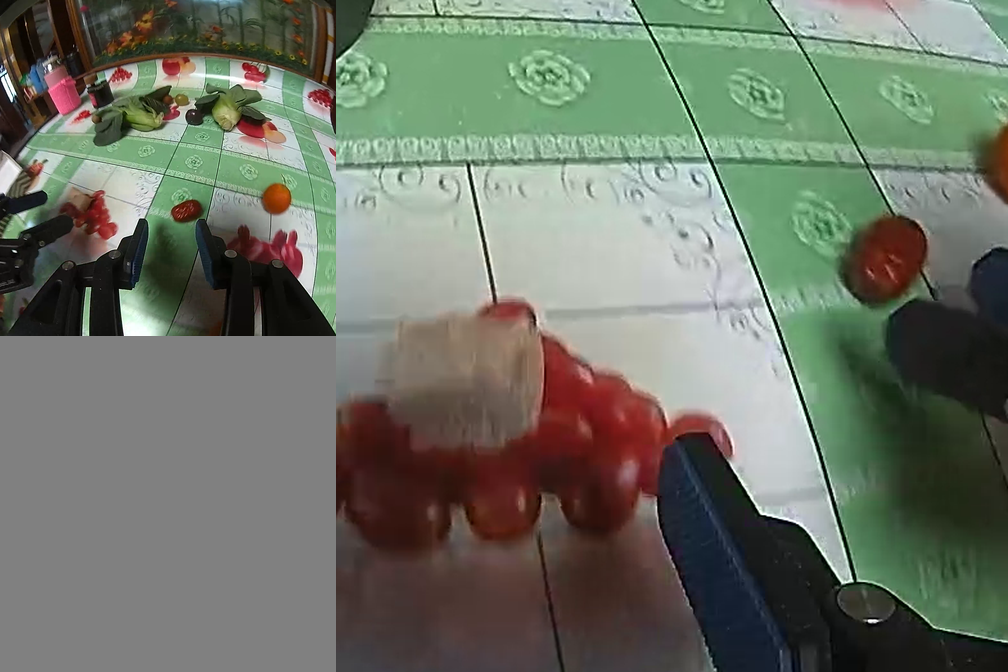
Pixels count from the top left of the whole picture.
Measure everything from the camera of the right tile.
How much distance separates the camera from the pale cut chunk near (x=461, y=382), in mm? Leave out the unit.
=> 133
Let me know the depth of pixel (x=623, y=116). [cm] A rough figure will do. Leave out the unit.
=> 22
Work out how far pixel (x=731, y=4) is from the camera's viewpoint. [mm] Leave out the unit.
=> 271
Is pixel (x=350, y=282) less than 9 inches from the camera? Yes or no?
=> Yes.
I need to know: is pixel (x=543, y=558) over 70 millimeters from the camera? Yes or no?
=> Yes.
